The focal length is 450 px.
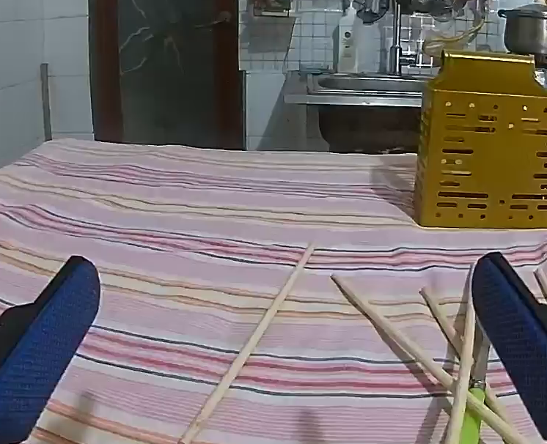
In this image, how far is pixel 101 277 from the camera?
1.033 feet

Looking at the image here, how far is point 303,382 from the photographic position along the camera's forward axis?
0.23m

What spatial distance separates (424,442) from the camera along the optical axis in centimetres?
18.9

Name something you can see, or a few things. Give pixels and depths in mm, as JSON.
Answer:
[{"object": "perforated golden metal utensil holder", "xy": [496, 151], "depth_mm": 373}]

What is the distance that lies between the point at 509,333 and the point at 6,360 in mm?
98

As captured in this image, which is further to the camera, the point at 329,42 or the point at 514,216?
the point at 329,42

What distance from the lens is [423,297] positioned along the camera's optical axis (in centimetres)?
30.4

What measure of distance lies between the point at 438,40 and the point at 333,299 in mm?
1500

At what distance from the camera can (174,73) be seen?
5.531 ft

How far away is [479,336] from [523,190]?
0.19 metres

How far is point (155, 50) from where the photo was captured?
165.1 cm

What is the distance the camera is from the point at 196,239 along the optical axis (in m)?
0.38

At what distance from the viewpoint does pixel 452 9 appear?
56.67 inches

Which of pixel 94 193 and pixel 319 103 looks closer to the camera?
pixel 94 193

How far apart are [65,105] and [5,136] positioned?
0.35m

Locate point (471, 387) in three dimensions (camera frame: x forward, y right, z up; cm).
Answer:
(21.2, 10.2, -9.2)

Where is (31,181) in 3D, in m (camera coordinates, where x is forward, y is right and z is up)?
(0.466, -0.277, 0.036)

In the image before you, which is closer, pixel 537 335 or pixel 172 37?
pixel 537 335
